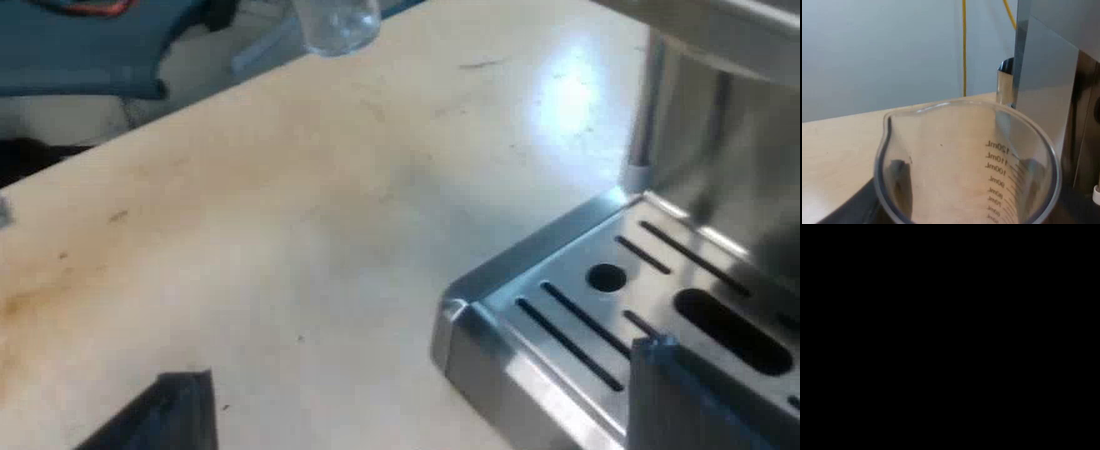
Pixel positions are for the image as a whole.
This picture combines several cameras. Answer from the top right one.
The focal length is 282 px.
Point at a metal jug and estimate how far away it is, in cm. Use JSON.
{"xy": [1005, 84], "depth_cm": 45.1}
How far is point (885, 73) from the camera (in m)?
0.90
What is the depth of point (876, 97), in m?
0.94
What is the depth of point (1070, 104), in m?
0.24
